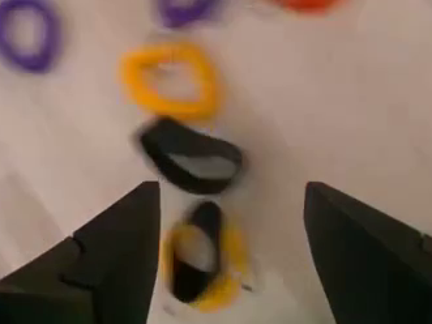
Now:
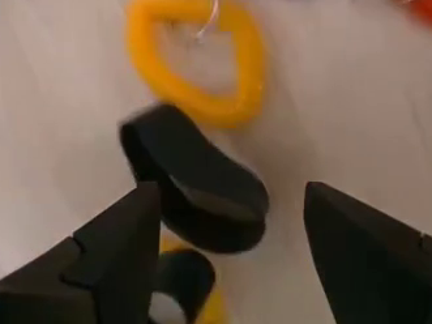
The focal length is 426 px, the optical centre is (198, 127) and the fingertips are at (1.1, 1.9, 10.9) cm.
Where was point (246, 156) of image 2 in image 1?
[223, 133]
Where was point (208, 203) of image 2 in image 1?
[205, 169]
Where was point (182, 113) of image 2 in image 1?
[171, 118]
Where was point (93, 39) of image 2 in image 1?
[103, 93]
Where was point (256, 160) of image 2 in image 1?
[230, 134]
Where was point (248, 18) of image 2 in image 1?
[195, 47]
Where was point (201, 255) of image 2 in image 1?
[214, 206]
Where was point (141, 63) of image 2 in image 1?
[137, 95]
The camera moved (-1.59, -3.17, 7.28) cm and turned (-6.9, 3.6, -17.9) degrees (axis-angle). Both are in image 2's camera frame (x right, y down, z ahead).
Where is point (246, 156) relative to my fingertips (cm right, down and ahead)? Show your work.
Match in image 1: (223, 133)
Lens distortion: small
Without the rotation = (223, 133) rotated by (6.9, -3.6, 17.9) degrees = (202, 86)
Parallax in y = 86 - 156 = -70 px
Pixels from centre = 86 - 127 = -41 px
Depth = (focal length · move down - pixels from centre · move ahead) / parallax = (426 · (-3.17) - (-41) · 7.28) / (-70) = (-1350.42 - (-298.48)) / (-70) = -1051.94 / (-70) = 15.0 cm
Right of the camera = (x - centre x) · depth / focal length = (246 - 198) · 15.0 / 426 = 1.7 cm
Down from the camera = (y - centre y) · depth / focal length = (156 - 127) · 15.0 / 426 = 1.0 cm
Offset = (right, down, depth) - fingertips = (1.7, 1.0, 15.0) - (1.1, 1.9, 10.9) = (0.6, -0.9, 4.1) cm
Would closing now pinch that exact spot? no
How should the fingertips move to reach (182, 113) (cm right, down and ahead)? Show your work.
Match in image 1: (171, 118)
Lens distortion: small
Without the rotation = (171, 118) rotated by (6.9, -3.6, 17.9) degrees = (156, 55)
Parallax in y = 55 - 113 = -58 px
Pixels from centre = 55 - 127 = -72 px
Depth = (focal length · move down - pixels from centre · move ahead) / parallax = (426 · (-3.17) - (-72) · 7.28) / (-58) = (-1350.42 - (-524.16)) / (-58) = -826.26 / (-58) = 14.2 cm
Right of the camera = (x - centre x) · depth / focal length = (182 - 198) · 14.2 / 426 = -0.5 cm
Down from the camera = (y - centre y) · depth / focal length = (113 - 127) · 14.2 / 426 = -0.5 cm
Offset = (right, down, depth) - fingertips = (-0.5, -0.5, 14.2) - (1.1, 1.9, 10.9) = (-1.6, -2.4, 3.3) cm
Would closing now pinch that exact spot? no
